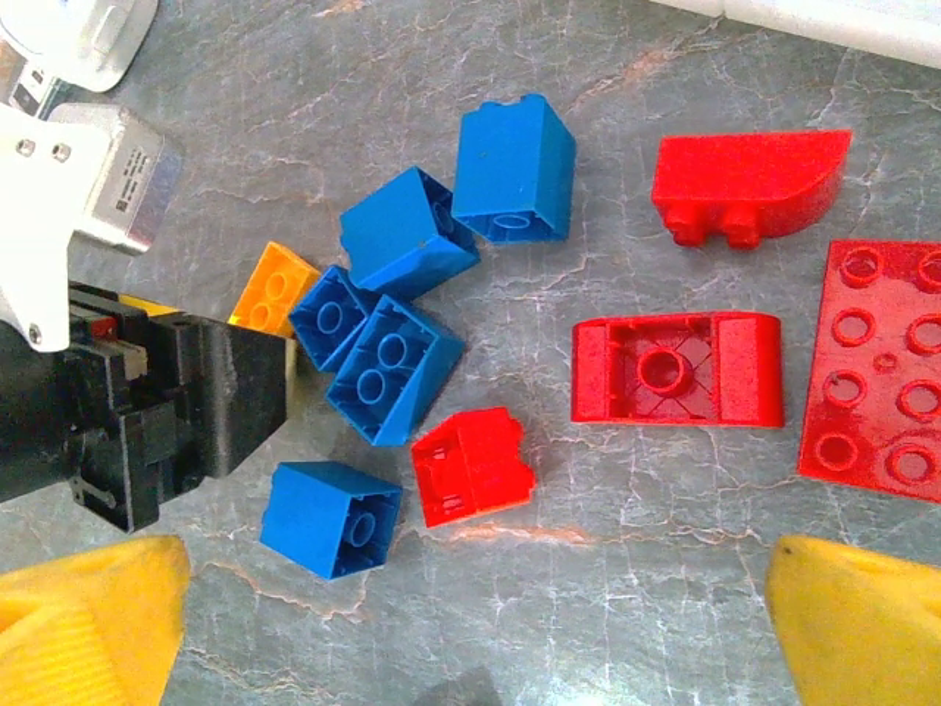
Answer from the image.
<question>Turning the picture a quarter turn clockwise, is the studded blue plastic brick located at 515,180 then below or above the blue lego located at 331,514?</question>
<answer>below</answer>
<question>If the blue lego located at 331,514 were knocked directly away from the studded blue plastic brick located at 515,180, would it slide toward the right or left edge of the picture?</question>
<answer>left</answer>
